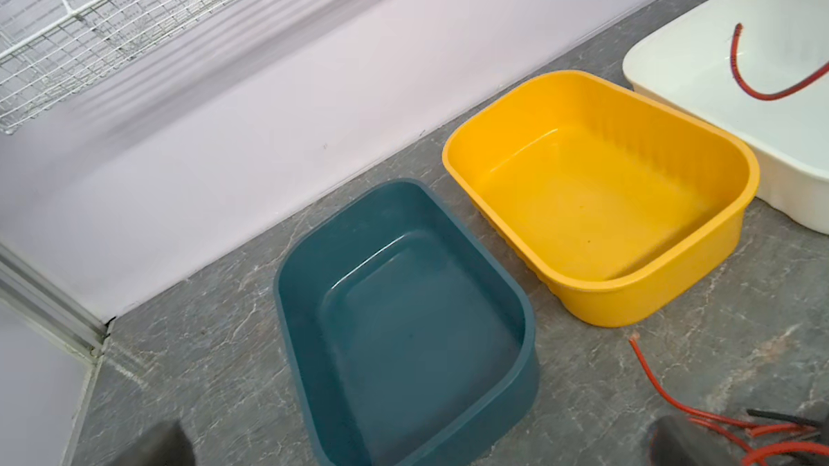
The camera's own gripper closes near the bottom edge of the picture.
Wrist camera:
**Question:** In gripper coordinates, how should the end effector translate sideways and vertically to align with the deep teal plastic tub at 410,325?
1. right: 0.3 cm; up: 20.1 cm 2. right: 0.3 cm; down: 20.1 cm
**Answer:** 2

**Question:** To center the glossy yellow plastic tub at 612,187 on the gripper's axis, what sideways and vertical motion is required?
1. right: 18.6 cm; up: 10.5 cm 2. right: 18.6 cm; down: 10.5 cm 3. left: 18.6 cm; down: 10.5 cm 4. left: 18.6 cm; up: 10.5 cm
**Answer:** 2

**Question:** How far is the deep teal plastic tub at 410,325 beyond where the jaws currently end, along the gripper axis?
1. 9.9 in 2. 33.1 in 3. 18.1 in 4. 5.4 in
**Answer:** 1

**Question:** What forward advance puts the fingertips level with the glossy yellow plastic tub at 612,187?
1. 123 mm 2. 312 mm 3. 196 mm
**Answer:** 2

